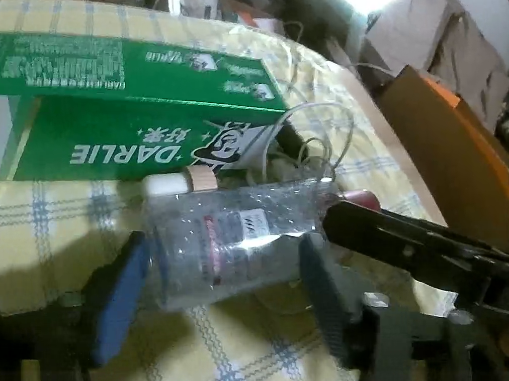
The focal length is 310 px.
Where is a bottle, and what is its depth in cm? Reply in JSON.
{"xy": [219, 245], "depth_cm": 11.0}
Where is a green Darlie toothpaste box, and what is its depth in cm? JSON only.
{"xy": [31, 107], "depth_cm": 9.3}
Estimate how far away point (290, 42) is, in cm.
35.7
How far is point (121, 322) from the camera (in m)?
0.077
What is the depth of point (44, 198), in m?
0.126
